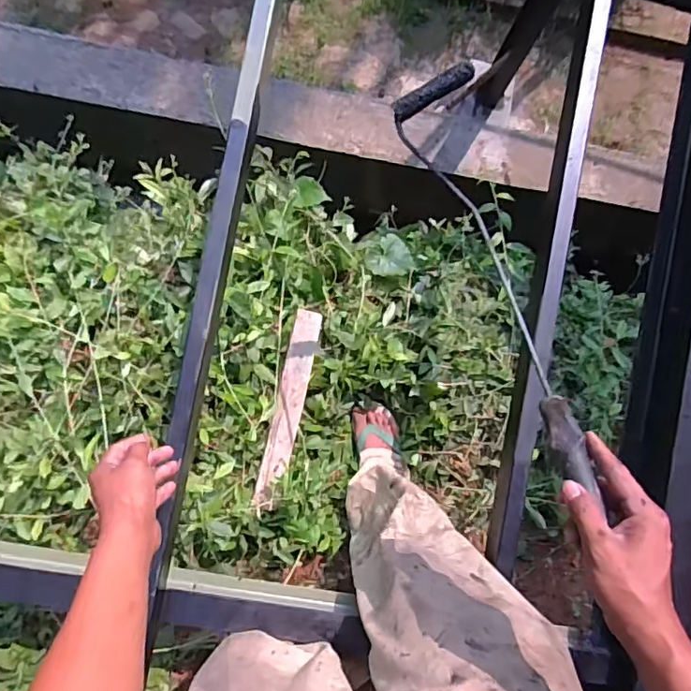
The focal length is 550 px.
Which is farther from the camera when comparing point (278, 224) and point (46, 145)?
point (46, 145)

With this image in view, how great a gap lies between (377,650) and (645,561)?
387 millimetres

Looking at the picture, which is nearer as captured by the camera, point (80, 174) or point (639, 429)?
point (639, 429)

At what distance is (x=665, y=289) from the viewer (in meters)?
0.983

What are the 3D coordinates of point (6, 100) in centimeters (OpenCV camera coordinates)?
(-91.4, -65.6, 159.7)

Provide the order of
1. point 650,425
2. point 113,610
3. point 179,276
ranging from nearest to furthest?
1. point 113,610
2. point 650,425
3. point 179,276

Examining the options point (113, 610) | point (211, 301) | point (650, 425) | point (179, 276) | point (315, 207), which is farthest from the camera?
point (315, 207)

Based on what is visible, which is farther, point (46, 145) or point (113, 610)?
point (46, 145)

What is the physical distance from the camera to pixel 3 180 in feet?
4.477

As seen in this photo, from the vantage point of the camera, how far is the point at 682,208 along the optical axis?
3.232ft

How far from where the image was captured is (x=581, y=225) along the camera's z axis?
2.017 m

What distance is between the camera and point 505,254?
54.45 inches

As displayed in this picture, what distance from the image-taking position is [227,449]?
1.110 m

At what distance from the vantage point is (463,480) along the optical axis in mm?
1183

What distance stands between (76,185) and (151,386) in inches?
26.56

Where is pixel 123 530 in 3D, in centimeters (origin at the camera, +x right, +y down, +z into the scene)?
(-20.2, 17.0, 50.2)

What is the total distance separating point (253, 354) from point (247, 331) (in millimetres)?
47

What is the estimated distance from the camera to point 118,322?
1042mm

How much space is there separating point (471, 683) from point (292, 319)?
793 mm

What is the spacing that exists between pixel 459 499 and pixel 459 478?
0.148ft

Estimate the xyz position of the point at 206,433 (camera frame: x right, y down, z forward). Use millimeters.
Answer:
(-267, 173, 1070)

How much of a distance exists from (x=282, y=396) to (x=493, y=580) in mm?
550

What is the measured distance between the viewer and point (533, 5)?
7.925 feet
